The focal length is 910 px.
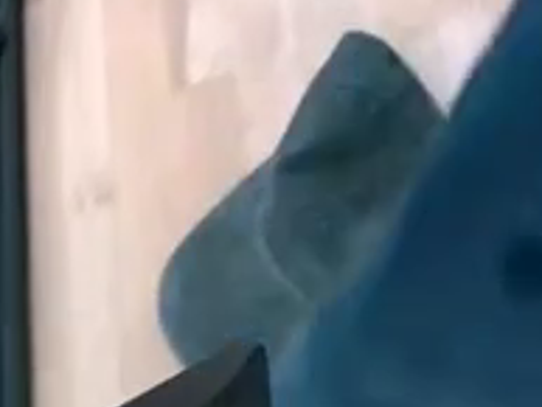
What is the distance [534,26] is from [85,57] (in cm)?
59.6

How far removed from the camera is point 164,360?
578 mm

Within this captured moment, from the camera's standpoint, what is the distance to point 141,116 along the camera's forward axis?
0.657 m

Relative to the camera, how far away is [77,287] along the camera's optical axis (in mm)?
623

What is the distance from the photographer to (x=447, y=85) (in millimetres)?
568

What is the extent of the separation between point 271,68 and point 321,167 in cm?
12.4

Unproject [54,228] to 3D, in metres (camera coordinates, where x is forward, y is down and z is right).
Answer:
(0.648, 0.017, -0.139)

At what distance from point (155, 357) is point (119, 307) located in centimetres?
4.5

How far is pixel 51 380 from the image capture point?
605mm

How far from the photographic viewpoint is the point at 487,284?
5.60 inches

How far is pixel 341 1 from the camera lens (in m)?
0.626

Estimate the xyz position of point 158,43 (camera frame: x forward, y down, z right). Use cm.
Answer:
(67.5, -11.3, -7.5)

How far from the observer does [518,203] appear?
13.7cm

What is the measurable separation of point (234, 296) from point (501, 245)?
36.7cm

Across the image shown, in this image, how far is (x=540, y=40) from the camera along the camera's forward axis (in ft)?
0.423

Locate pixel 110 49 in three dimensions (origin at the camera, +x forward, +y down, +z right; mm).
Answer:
(692, -111, -110)
